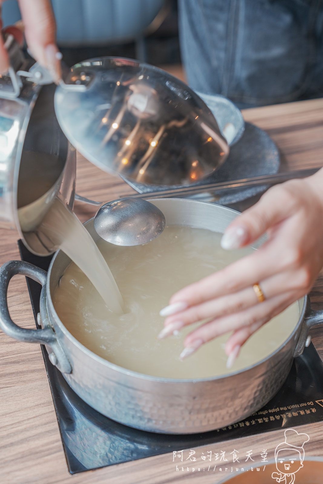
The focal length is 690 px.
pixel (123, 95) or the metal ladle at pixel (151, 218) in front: Pixel (123, 95)
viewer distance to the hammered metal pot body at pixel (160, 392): 62 cm
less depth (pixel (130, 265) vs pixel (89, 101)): Pixel (89, 101)
